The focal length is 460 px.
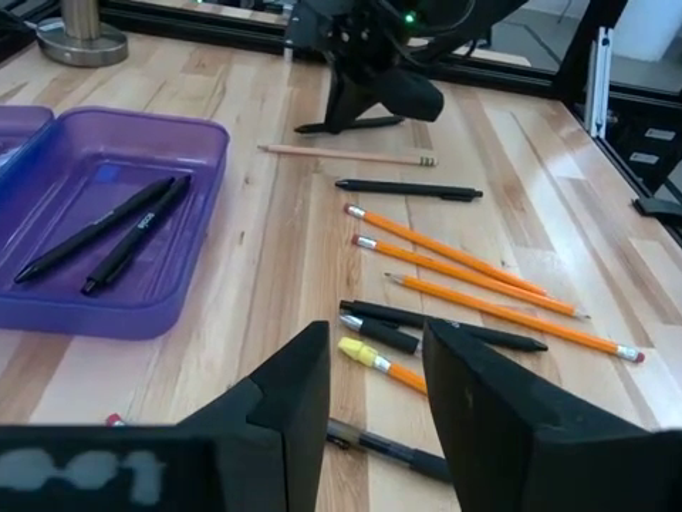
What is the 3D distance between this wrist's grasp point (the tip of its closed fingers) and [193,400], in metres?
0.175

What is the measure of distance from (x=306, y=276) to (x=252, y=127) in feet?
0.730

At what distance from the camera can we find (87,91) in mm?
484

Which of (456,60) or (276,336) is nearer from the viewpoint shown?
(276,336)

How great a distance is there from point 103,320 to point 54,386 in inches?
1.59

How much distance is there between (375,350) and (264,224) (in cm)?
14.5

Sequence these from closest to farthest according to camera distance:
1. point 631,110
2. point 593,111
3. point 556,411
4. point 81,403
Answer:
point 556,411 → point 81,403 → point 593,111 → point 631,110

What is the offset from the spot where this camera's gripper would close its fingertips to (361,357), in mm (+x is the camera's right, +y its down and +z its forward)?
(3, 42, 173)

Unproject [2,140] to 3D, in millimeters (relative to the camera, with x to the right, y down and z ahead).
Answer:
(-287, -98, 386)

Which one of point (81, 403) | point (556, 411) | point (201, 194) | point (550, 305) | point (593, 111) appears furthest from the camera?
point (593, 111)

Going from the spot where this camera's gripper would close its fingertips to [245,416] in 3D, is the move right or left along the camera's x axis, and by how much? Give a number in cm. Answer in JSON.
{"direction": "left", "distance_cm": 2.3}

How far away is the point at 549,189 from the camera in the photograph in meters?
0.488

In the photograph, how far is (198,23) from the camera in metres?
0.645

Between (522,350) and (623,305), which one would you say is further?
(623,305)

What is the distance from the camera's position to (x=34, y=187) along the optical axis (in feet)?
1.108

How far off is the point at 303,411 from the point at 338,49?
0.388 m

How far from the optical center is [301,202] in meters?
0.400

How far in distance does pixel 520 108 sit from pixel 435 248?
0.377m

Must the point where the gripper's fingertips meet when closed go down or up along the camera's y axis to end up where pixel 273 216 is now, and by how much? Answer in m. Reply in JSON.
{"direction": "up", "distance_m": 0.052}

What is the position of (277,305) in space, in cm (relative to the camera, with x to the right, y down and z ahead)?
(-4.2, 3.3, 30.9)

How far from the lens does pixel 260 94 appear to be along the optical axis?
54.4 centimetres

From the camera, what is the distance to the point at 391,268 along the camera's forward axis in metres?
0.355

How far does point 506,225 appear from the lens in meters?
0.424

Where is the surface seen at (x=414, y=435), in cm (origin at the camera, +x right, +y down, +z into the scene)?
(4.1, 10.0, 25.3)

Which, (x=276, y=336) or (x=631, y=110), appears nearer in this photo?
(x=276, y=336)

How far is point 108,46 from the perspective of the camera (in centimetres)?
53.5

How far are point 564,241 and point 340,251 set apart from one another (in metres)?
0.215
